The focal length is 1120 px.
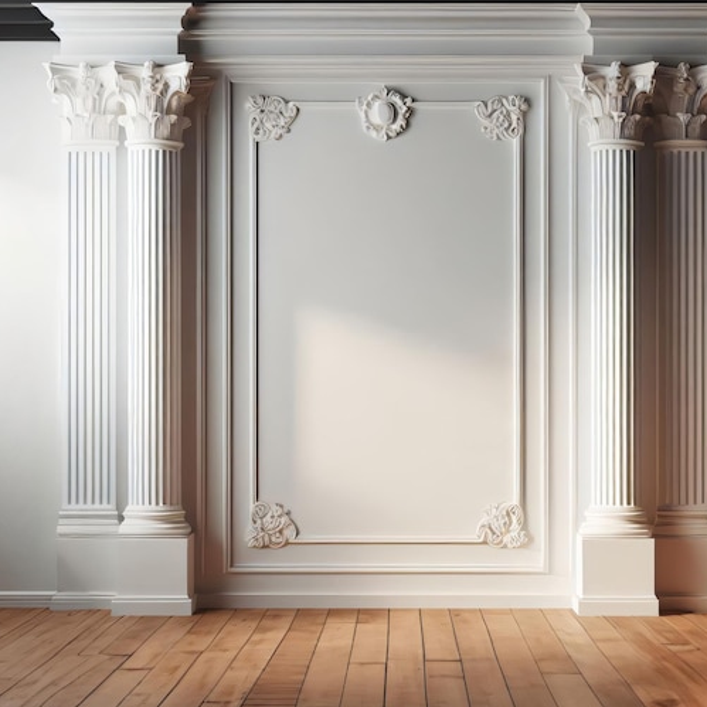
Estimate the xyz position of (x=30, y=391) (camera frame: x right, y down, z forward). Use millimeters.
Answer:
(-1891, 225, 6610)

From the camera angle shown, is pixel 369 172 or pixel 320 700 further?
pixel 369 172

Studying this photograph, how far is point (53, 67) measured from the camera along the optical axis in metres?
6.35

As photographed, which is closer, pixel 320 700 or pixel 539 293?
pixel 320 700

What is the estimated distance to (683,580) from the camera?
6.35 m

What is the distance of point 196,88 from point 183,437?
2001 millimetres

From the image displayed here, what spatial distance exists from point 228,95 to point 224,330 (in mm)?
1358

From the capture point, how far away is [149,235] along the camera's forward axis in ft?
20.8

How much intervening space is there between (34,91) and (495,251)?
112 inches

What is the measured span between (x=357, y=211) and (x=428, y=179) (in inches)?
17.8

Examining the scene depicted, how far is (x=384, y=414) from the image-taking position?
21.3ft

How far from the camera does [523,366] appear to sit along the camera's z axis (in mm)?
6479

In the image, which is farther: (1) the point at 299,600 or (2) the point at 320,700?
(1) the point at 299,600

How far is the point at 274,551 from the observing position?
650 cm

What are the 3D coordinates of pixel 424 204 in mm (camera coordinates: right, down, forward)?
(410, -861, 6519)

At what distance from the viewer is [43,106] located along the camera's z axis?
6644mm

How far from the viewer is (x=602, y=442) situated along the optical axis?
20.7 ft

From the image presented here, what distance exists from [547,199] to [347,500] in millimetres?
2091

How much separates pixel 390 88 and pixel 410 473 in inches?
88.0

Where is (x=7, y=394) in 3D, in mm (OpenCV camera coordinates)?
(-2023, 241, 6612)

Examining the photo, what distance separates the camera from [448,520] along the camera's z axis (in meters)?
6.47
